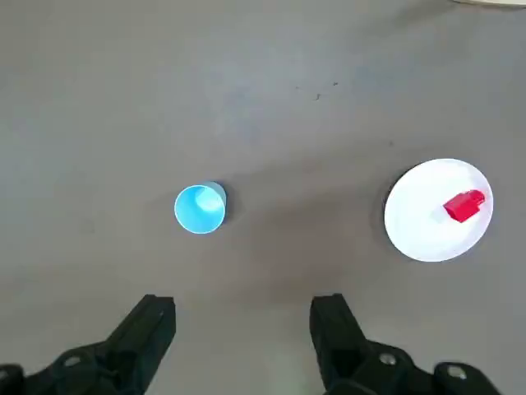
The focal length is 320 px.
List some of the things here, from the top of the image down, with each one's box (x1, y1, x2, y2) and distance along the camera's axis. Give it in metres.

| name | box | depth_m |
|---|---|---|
| white plate | [384, 159, 493, 262] | 0.552 |
| blue cup | [174, 182, 226, 235] | 0.548 |
| red plastic block | [443, 190, 485, 223] | 0.522 |

